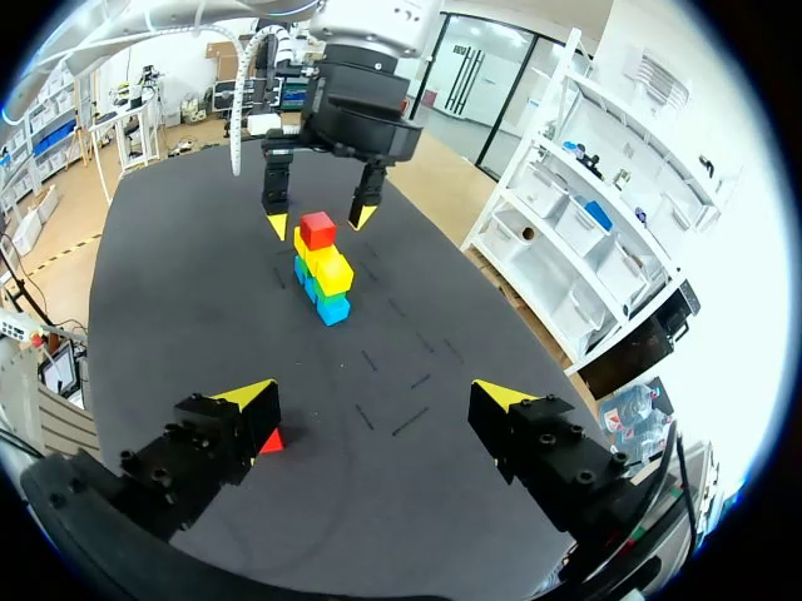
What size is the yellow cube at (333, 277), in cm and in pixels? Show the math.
Actual size ~ 4.1 cm
Endpoints: (319, 285), (351, 268)
Apparent size = sqrt((351 - 319)**2 + (285 - 268)**2) = 36 px
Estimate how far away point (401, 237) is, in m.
0.493
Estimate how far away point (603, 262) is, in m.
1.064
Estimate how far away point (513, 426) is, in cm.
6.8
